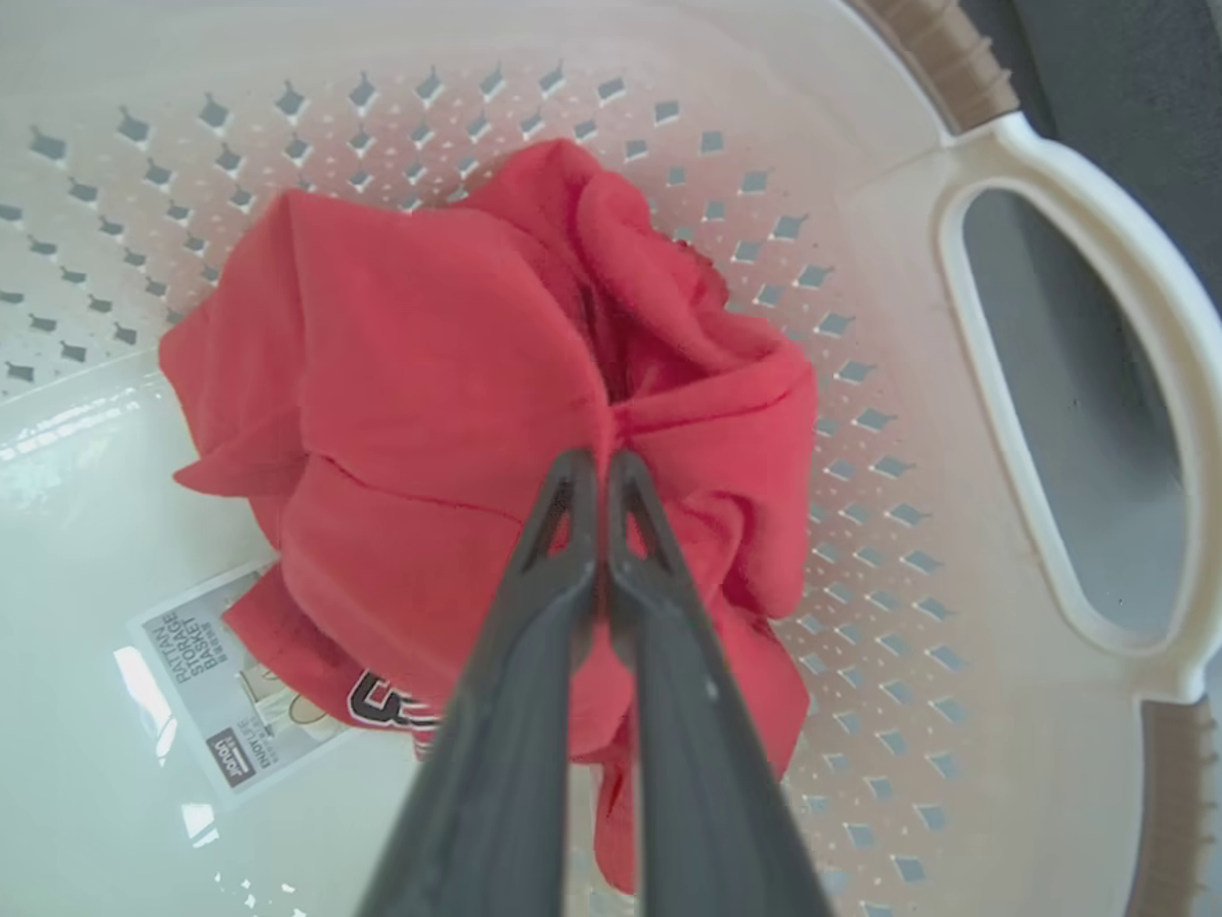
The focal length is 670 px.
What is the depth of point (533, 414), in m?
0.116
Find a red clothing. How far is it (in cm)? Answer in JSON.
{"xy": [432, 346], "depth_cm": 11.9}
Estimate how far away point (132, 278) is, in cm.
14.5
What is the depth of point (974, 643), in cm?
16.1
